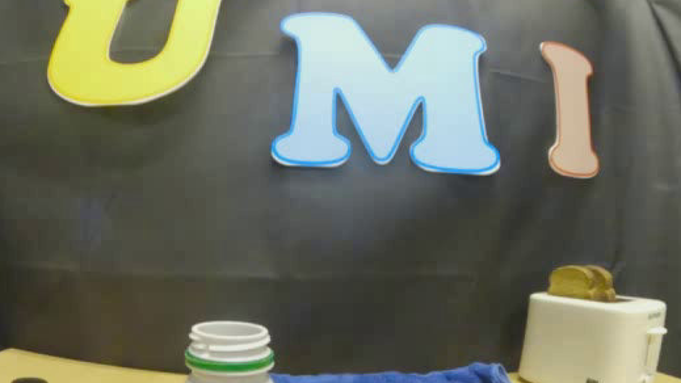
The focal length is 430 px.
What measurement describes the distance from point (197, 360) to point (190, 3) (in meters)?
0.659

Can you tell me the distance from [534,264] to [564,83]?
37.8 centimetres

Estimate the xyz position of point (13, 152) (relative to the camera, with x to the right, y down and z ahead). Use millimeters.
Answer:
(-543, -93, 537)

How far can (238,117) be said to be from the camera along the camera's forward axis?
586 millimetres

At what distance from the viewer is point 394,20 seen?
2.074 feet

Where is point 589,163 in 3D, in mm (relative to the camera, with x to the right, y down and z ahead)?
(453, -70, 656)

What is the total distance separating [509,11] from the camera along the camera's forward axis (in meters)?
0.667

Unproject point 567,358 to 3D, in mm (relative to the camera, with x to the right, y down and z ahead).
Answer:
(333, 259, 485)

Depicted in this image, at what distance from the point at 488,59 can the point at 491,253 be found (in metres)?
0.367

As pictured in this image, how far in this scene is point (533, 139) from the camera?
642mm

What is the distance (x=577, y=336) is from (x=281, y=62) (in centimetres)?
62.7

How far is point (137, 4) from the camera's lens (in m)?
0.590

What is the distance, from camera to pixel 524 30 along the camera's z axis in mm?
665

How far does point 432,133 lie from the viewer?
61.0 centimetres

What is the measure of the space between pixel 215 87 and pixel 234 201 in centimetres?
20.0

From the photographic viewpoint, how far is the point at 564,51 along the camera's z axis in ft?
2.212

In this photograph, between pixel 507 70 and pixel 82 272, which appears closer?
pixel 82 272

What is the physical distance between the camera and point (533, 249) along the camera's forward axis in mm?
625

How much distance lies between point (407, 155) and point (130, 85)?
0.445 m
